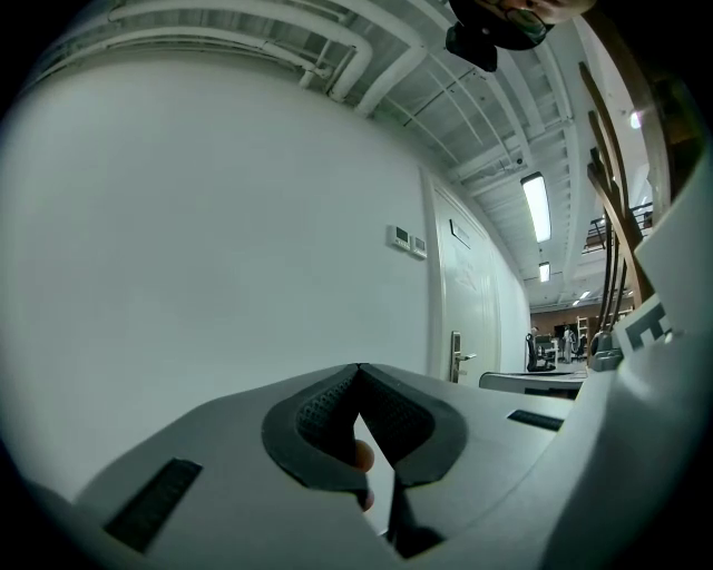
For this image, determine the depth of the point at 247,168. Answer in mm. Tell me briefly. About 362 millimetres from the camera.
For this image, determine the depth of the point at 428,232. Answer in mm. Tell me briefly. About 789 millimetres from the camera.
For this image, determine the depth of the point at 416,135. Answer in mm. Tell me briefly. About 1055 millimetres from the camera.
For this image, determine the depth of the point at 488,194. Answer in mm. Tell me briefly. About 1563 millimetres from the camera.
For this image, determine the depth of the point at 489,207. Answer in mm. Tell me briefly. About 1747 millimetres from the camera.
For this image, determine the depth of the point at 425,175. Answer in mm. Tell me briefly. About 906 millimetres from the camera.
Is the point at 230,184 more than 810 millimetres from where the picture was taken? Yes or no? No
